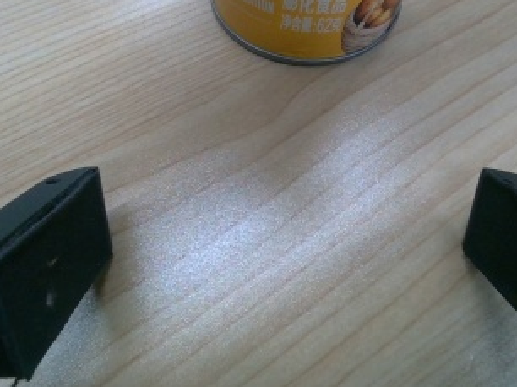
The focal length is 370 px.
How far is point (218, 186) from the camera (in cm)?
10.4
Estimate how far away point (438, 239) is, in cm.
9.9
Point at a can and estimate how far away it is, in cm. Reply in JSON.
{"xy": [306, 24], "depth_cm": 10.7}
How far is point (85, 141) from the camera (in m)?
0.109
